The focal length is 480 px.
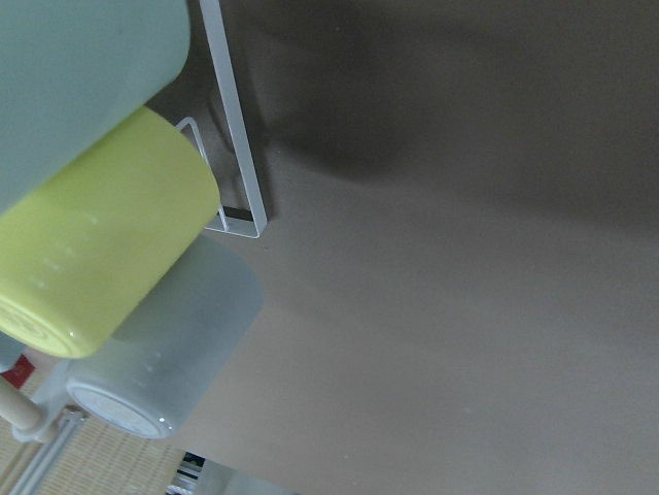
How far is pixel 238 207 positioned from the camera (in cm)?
33.7

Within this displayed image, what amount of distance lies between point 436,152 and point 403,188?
0.107 ft

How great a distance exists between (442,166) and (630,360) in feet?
0.64

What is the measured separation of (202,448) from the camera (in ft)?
2.85

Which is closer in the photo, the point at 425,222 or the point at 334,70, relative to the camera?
the point at 334,70

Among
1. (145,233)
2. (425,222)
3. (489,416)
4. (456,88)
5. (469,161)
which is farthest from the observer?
(489,416)

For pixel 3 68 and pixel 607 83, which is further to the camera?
pixel 607 83

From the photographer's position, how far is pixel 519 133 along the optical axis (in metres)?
0.23

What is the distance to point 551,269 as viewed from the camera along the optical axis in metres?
0.29

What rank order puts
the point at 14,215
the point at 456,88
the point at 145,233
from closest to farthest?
the point at 14,215
the point at 145,233
the point at 456,88

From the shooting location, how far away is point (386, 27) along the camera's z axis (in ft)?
0.70

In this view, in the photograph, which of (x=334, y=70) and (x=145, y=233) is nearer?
(x=145, y=233)

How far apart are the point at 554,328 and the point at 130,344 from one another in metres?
0.27

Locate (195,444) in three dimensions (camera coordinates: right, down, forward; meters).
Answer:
(-0.244, 0.351, 0.865)

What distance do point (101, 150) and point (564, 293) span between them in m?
0.27

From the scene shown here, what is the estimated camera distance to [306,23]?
0.734 feet

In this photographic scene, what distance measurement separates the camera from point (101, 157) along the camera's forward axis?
17.1 cm

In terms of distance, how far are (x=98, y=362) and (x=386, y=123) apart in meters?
0.18

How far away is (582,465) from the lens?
1.478 ft

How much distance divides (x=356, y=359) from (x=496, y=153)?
0.845 feet

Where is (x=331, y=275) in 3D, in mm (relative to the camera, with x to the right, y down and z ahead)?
(1, 19, 361)

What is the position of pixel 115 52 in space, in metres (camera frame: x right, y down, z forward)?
(-0.059, -0.054, 0.131)

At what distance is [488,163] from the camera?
247 mm
